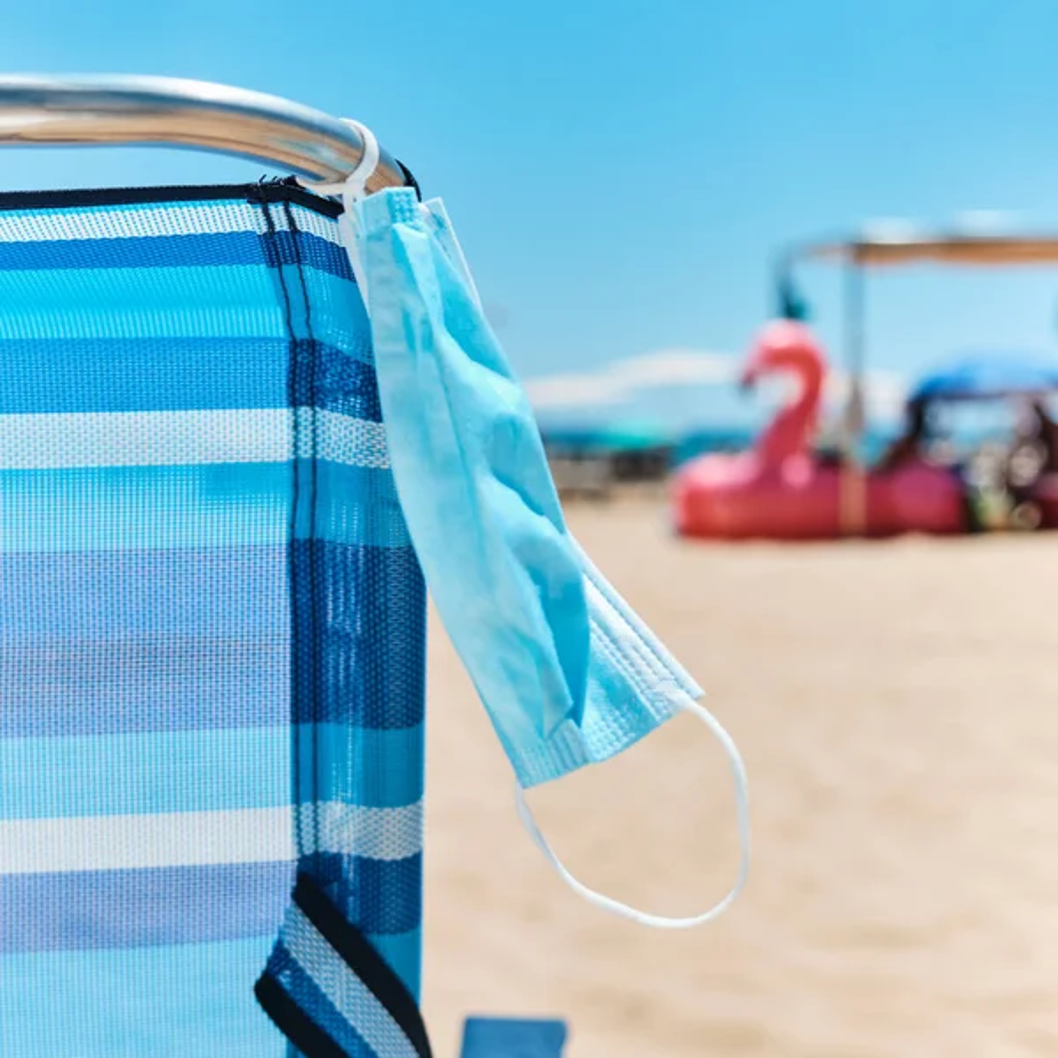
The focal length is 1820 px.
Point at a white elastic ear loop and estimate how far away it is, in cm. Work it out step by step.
Pixel: (625, 907)
Edge pixels: (572, 889), (748, 796)
Apparent size = sqrt((748 - 572)^2 + (889 - 796)^2) = 199 px
Real size ≈ 5.5 cm
Depth = focal length * real size / apparent size = 1820 * 5.5 / 199 = 50.3 cm
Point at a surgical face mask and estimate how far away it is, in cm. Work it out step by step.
Pixel: (505, 526)
Edge pixels: (346, 187), (674, 923)
Apparent size = sqrt((674 - 346)^2 + (923 - 187)^2) = 806 px
Real size ≈ 22.6 cm
Depth = focal length * real size / apparent size = 1820 * 22.6 / 806 = 51.0 cm
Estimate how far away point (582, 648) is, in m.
0.510
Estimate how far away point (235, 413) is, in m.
0.530
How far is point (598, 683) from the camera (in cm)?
51.4
